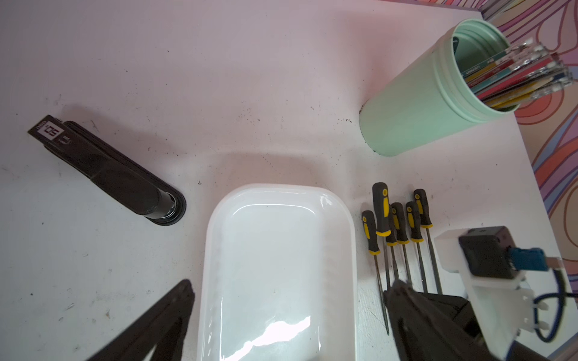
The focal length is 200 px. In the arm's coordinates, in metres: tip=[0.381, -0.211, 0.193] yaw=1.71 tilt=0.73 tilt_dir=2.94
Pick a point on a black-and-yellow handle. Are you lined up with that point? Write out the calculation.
Black-and-yellow handle: pixel (380, 187)
Where the gripper would land if it went straight down: (251, 249)
Offset right in the picture ~ 0.158 m
Offset up in the picture ~ 0.074 m
Picture right, in the arm's axes = (cos(yaw), sin(yaw)) = (cos(1.71), sin(1.71)) = (-0.139, 0.990)
Picture up, in the arm's axes = (-sin(yaw), cos(yaw)) = (-0.990, -0.139)
Move = offset right * picture right + offset up * picture up = 0.158 * (-0.139, 0.990) + 0.074 * (-0.990, -0.139) = (-0.095, 0.146) m
New position = tip + move = (0.381, -0.211) + (-0.095, 0.146) = (0.286, -0.065) m
Distance to move = sqrt((-0.095)**2 + 0.146**2) = 0.174 m
Lined up (within 0.02 m)? 0.174 >= 0.02, so no
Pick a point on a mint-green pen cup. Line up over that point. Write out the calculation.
Mint-green pen cup: pixel (426, 106)
Where the gripper would land if it went straight down: (251, 249)
Offset right in the picture ~ 0.183 m
Offset up in the picture ~ 0.154 m
Picture right, in the arm's axes = (cos(yaw), sin(yaw)) = (cos(1.71), sin(1.71)) = (-0.139, 0.990)
Picture up, in the arm's axes = (-sin(yaw), cos(yaw)) = (-0.990, -0.139)
Move = offset right * picture right + offset up * picture up = 0.183 * (-0.139, 0.990) + 0.154 * (-0.990, -0.139) = (-0.178, 0.160) m
New position = tip + move = (0.381, -0.211) + (-0.178, 0.160) = (0.203, -0.051) m
Distance to move = sqrt((-0.178)**2 + 0.160**2) = 0.239 m
Already lined up (within 0.02 m)? 0.239 >= 0.02, so no
